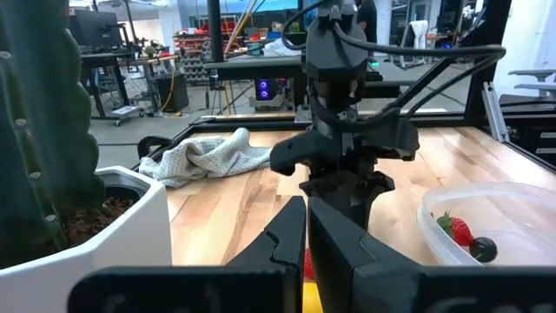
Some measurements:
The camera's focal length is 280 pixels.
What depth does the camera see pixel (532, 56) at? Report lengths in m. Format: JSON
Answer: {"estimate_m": 3.110}
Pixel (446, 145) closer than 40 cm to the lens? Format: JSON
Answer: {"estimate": false}
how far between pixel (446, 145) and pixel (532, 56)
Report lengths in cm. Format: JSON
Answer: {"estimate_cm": 368.5}
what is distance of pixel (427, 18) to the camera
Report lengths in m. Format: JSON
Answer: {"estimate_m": 4.054}
